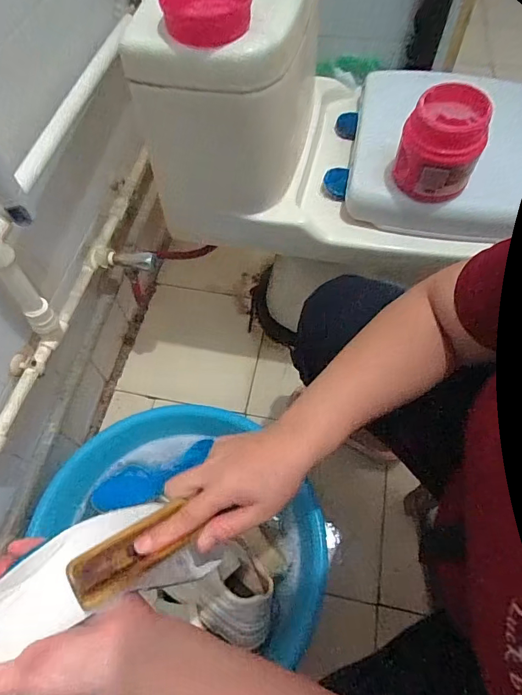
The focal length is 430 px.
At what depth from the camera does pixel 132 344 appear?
1.02m

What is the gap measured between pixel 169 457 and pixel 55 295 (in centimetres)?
34.0

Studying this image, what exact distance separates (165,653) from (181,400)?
0.70 meters

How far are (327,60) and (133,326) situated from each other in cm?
80.5

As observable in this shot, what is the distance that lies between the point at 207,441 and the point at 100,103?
595 mm

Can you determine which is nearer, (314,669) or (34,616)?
(34,616)

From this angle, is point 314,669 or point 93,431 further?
point 93,431

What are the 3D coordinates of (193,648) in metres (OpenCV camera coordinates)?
(-0.046, 0.206, 0.295)

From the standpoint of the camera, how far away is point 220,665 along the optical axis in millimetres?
289

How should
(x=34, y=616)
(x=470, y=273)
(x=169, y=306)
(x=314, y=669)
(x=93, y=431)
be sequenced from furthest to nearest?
(x=169, y=306)
(x=93, y=431)
(x=314, y=669)
(x=470, y=273)
(x=34, y=616)

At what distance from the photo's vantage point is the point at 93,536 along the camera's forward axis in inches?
13.30

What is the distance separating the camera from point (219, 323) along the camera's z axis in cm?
105.2

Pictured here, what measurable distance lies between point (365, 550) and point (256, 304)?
0.57 metres

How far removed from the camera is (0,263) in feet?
1.70

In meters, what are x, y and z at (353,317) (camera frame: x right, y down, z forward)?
(0.115, -0.038, 0.538)

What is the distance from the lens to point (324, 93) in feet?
2.53

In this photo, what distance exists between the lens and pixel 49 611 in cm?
31.8

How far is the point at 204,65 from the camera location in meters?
0.45

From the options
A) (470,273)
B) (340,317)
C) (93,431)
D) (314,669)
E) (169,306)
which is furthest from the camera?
(169,306)

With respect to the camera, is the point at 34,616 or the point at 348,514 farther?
the point at 348,514

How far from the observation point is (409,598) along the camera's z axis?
0.76 meters

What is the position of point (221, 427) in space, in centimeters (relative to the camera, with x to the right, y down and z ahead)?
(-7.0, 14.4, 77.3)

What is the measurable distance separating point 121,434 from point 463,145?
2.204ft
